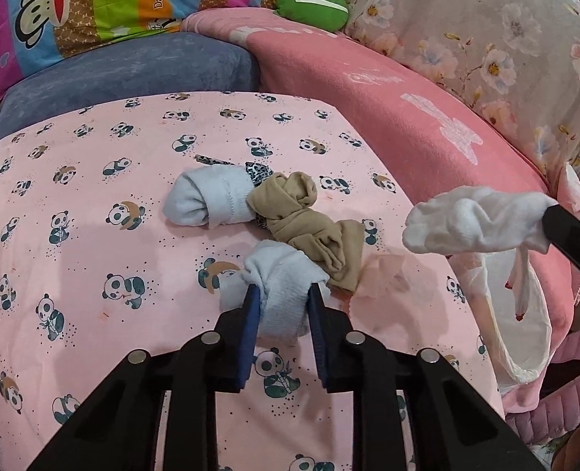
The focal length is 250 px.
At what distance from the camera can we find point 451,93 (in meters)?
0.734

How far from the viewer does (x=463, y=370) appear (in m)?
0.169

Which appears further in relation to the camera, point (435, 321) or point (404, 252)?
point (404, 252)

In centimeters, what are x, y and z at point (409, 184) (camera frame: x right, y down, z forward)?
(22.6, -9.4, 42.5)

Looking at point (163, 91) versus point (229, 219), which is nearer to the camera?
point (229, 219)

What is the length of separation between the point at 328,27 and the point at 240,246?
1144mm

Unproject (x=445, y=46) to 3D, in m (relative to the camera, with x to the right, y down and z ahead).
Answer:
(0.615, -0.733, 0.607)

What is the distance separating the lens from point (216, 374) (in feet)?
0.209

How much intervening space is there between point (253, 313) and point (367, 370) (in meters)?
0.052

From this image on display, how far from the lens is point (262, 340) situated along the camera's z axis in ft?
0.508

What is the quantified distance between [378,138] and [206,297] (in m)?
0.416

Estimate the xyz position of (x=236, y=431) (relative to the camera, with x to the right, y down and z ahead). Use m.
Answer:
(-0.032, 0.122, 0.115)

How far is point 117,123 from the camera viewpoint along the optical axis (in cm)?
23.4

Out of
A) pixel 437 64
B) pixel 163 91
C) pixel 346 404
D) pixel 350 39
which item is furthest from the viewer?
pixel 350 39

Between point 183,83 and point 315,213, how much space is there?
50.0 centimetres

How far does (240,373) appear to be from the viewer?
0.214 ft

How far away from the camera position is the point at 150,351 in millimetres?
129

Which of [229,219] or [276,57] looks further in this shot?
[276,57]

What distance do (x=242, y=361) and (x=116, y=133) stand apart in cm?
29.3

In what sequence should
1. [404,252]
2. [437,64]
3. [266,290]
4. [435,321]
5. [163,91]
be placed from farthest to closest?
[437,64]
[163,91]
[404,252]
[435,321]
[266,290]

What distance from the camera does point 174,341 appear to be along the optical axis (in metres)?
0.138

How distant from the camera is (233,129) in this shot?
271mm

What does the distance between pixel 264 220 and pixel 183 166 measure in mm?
105
